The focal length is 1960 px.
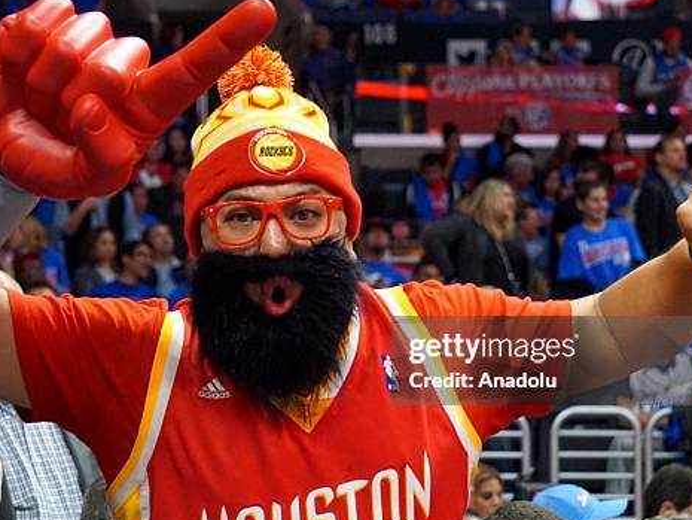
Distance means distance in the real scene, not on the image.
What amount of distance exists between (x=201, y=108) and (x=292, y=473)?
39.9 feet

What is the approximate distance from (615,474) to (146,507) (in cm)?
511

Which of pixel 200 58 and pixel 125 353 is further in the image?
pixel 125 353

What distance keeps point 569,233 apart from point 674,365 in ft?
25.7

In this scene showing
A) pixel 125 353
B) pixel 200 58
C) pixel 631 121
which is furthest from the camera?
pixel 631 121

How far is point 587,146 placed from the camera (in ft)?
49.6

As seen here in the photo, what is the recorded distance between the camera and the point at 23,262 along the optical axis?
33.6 feet

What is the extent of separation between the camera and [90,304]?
3368 millimetres

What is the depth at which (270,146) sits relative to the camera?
11.1 feet

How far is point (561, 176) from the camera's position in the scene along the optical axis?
14561mm

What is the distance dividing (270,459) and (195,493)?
0.45 feet

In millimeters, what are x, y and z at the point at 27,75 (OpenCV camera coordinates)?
(-465, -270, 2856)

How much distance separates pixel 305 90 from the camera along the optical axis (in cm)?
1565

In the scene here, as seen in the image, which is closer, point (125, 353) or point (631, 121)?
point (125, 353)

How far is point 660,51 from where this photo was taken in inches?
654

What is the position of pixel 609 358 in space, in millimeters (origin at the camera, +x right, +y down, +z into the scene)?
(445, 166, 3320)

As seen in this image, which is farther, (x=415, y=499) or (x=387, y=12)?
(x=387, y=12)

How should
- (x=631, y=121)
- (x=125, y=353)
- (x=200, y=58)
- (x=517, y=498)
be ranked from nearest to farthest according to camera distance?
(x=200, y=58)
(x=125, y=353)
(x=517, y=498)
(x=631, y=121)

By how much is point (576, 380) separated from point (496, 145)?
11524 millimetres

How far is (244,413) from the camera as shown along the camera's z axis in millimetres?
3315

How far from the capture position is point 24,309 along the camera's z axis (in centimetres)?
328

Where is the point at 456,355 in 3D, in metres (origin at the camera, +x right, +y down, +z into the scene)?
(0.19, 0.16, 3.34)

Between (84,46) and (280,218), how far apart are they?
598mm
